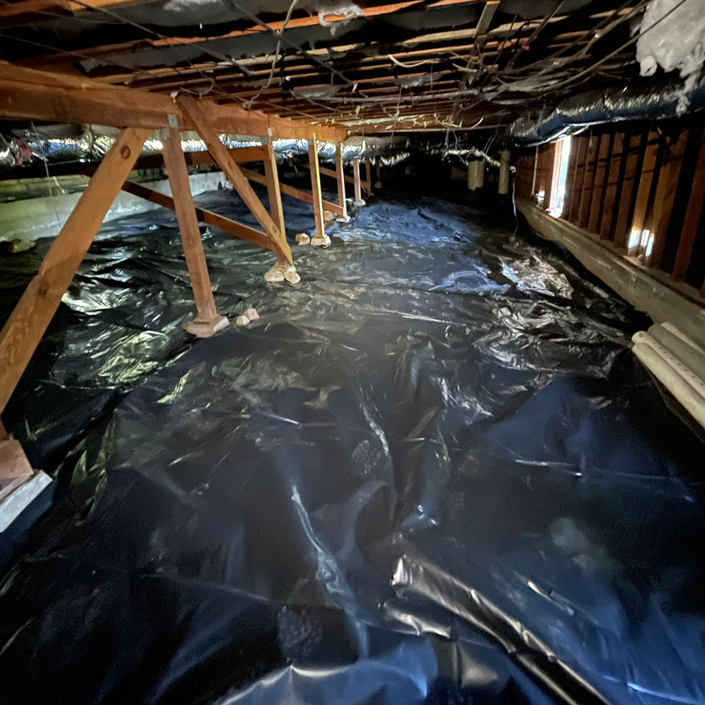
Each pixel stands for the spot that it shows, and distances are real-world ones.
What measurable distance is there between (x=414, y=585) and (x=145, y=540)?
903mm

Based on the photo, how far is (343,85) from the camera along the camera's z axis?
7.55 ft

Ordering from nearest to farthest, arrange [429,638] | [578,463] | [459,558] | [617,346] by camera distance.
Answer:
[429,638] < [459,558] < [578,463] < [617,346]

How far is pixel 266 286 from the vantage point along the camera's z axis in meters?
3.65

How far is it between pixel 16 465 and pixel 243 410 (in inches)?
34.1

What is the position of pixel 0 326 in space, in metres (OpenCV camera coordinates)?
(-2.38, -0.17, 2.72)

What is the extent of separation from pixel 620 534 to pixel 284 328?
2094 mm

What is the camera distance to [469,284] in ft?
11.7

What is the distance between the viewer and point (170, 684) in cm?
100

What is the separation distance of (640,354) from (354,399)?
1615mm

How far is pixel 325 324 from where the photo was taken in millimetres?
2848

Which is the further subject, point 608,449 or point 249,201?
point 249,201

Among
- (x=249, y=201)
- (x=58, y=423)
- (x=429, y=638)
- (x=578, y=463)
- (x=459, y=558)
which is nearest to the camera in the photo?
(x=429, y=638)

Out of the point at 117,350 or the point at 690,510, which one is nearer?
the point at 690,510

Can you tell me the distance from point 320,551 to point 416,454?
0.57 m

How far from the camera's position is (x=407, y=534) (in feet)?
4.44

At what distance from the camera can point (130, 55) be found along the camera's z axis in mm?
1562

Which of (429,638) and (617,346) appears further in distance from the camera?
(617,346)

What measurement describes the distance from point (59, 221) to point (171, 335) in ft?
13.1

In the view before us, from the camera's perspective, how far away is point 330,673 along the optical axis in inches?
39.2

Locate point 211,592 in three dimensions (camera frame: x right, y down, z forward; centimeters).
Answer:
(-42, 71, 120)

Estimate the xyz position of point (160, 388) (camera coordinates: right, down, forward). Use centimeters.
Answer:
(-102, 19, 214)

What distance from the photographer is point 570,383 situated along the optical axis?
6.66ft
